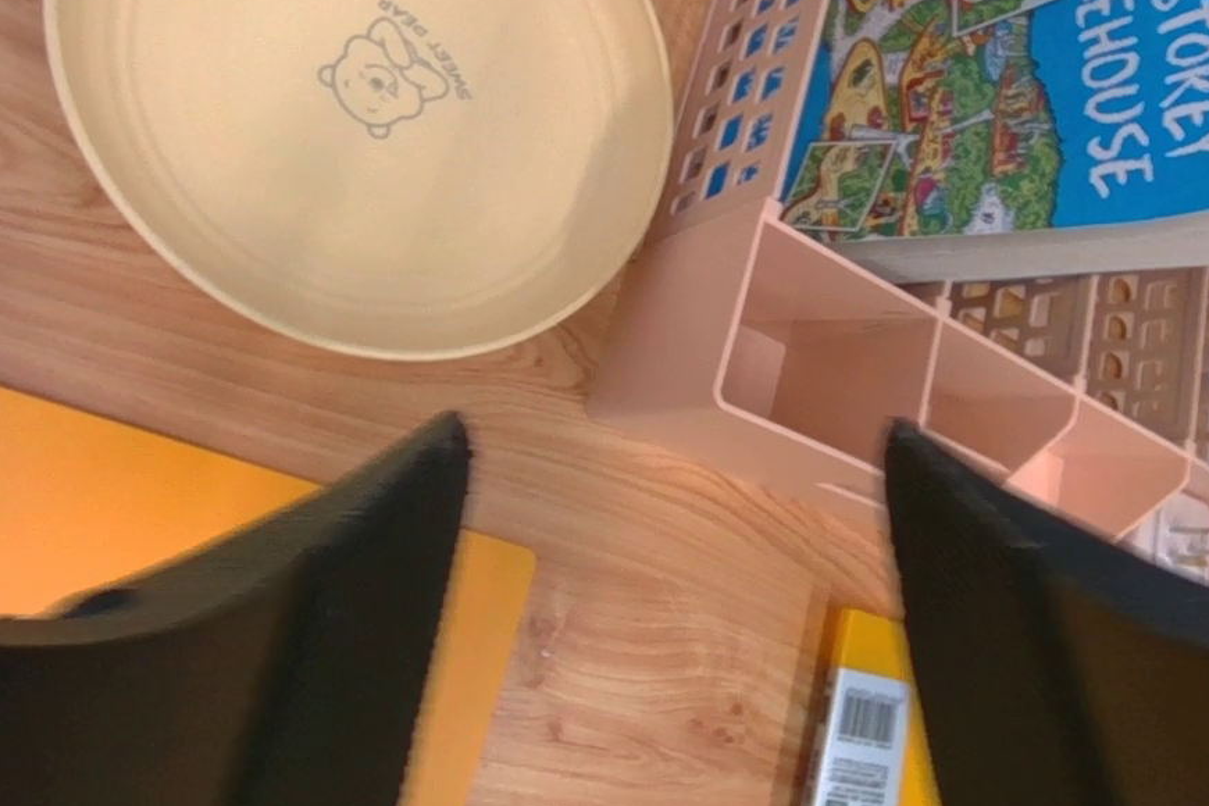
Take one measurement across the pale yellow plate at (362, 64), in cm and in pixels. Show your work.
Physical size ≈ 19.7 cm
Opposite edges: (56, 86), (669, 86)
Size in the image = 669 - 56 = 613 px
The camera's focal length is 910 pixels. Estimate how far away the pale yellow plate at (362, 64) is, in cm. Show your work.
Distance from the camera = focal length × physical size / size in the image = 910 × 19.7 / 613 = 29.2 cm
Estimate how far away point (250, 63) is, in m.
0.292
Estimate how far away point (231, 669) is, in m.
0.067
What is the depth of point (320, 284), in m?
0.296
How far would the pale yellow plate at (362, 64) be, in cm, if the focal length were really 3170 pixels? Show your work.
Distance from the camera = focal length × physical size / size in the image = 3170 × 19.7 / 613 = 101.9 cm
